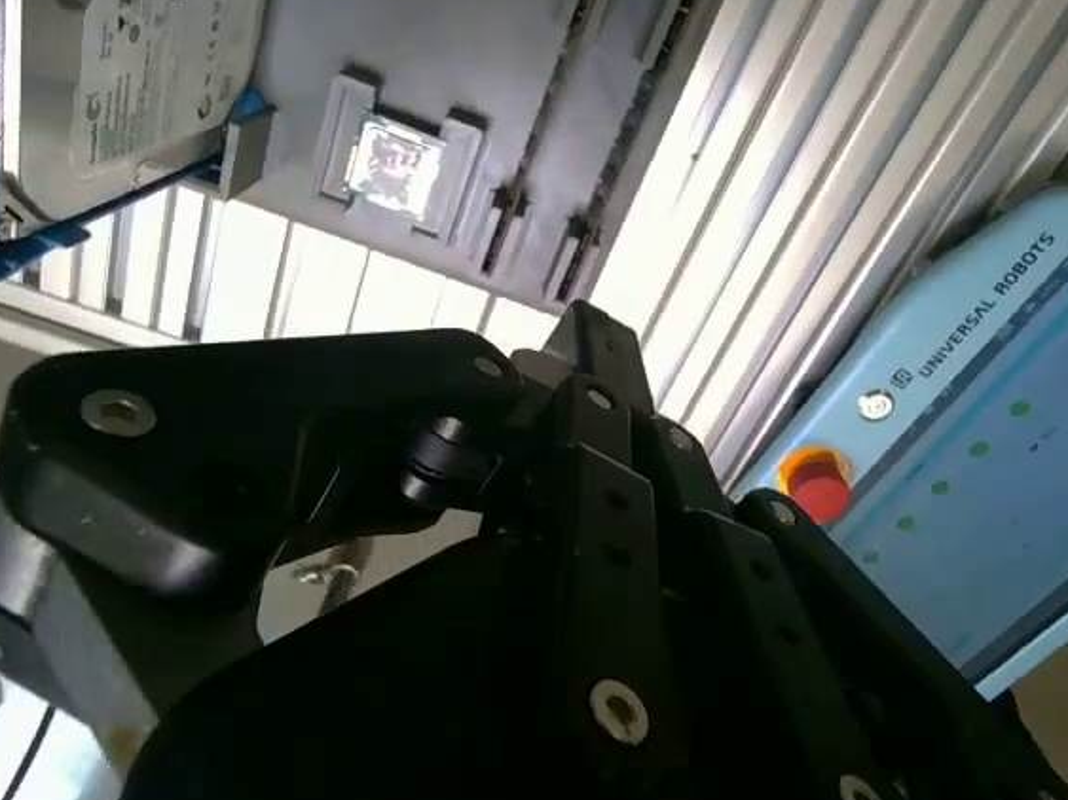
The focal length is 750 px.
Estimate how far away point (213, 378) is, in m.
0.083
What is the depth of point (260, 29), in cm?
30.2
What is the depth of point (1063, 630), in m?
0.435
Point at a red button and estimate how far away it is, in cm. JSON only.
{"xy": [818, 486], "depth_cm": 36.1}
